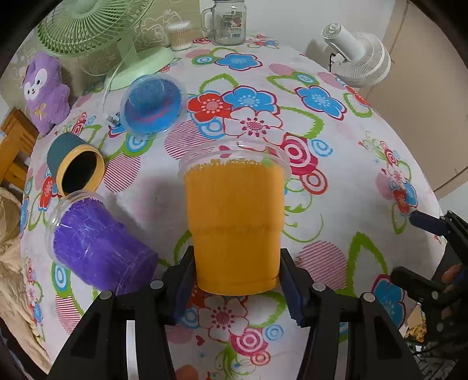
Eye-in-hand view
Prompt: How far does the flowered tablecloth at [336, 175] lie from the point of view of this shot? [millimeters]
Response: About 170 millimeters.

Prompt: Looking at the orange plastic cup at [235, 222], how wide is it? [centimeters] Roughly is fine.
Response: 6 centimeters wide.

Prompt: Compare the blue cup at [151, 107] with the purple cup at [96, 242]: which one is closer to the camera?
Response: The closer one is the purple cup.

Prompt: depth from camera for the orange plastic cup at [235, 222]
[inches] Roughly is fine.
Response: 3 inches or so.

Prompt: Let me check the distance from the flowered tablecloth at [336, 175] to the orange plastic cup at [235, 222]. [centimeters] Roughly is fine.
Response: Roughly 14 centimeters in a straight line.

